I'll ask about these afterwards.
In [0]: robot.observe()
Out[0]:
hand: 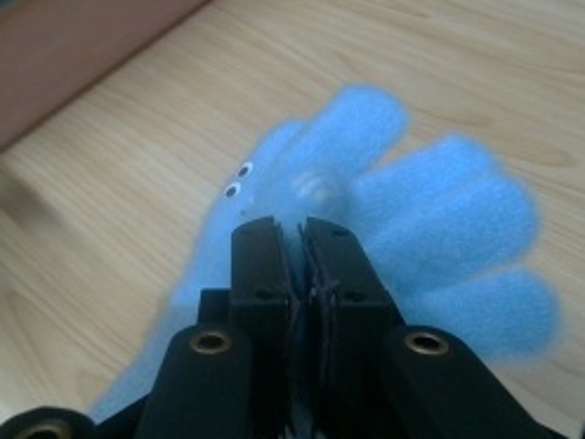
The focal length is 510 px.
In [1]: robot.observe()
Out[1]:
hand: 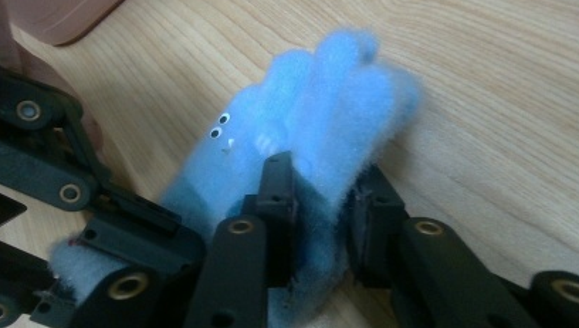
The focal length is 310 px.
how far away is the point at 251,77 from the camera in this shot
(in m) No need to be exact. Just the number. 0.15
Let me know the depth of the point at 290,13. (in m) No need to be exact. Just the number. 0.15
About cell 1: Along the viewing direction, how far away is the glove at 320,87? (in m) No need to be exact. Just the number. 0.09
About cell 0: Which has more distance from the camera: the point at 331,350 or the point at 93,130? point at 93,130
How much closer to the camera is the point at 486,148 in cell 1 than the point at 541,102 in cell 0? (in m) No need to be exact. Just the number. 0.17
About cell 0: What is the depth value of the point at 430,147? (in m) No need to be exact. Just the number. 0.26
